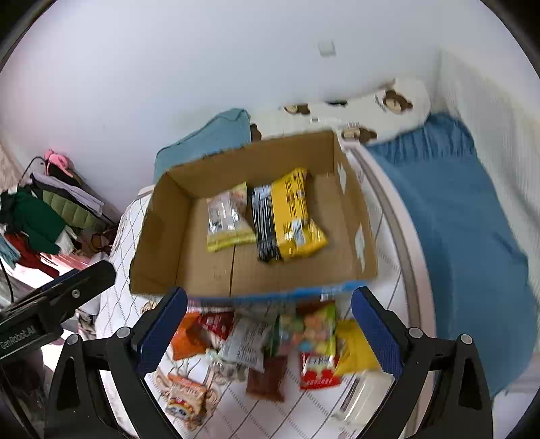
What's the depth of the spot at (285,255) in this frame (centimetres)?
Around 30.9 cm.
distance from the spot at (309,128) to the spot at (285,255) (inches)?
They're about 32.8 in apart.
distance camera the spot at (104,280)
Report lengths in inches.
The spot at (104,280) sits about 3.9 in away.
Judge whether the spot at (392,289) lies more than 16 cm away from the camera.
Yes.
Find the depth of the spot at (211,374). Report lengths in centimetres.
The spot at (211,374) sits about 28.5 cm away.
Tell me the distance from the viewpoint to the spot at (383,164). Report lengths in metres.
That's 0.395 m.
